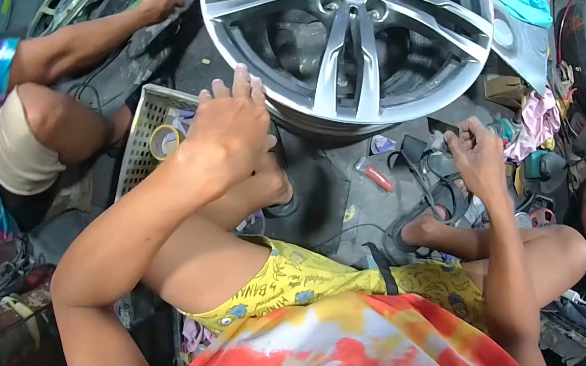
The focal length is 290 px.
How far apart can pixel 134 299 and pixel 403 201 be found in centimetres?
69.0

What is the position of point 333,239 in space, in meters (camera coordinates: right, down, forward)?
(0.108, 0.151, 0.760)

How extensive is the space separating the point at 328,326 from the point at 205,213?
8.66 inches

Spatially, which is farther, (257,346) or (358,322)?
(358,322)

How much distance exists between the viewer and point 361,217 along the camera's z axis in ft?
2.466

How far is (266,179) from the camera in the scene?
59.9cm

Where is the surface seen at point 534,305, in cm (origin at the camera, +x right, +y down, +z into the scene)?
(32.9, 18.2, 27.0)

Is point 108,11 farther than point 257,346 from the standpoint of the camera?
Yes

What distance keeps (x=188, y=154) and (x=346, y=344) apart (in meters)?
0.218

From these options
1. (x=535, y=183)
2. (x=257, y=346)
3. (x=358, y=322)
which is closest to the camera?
(x=257, y=346)

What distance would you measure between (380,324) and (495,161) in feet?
0.892

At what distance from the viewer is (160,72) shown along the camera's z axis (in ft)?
2.485

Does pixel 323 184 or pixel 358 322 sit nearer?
pixel 358 322

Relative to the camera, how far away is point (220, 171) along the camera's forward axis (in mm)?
229

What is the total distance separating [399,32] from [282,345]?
2.582ft

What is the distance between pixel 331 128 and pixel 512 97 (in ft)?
1.778

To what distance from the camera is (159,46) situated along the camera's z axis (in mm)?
734

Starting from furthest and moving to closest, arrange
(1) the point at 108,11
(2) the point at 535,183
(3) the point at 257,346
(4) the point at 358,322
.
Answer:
(2) the point at 535,183 > (1) the point at 108,11 > (4) the point at 358,322 > (3) the point at 257,346

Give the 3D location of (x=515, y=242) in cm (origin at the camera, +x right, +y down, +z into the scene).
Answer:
(30.4, 8.9, 30.8)

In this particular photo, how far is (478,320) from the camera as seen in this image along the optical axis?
36.4 centimetres

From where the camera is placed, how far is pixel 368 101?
1.195ft

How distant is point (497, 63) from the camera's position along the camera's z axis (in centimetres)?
59.7

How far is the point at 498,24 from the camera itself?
509 millimetres
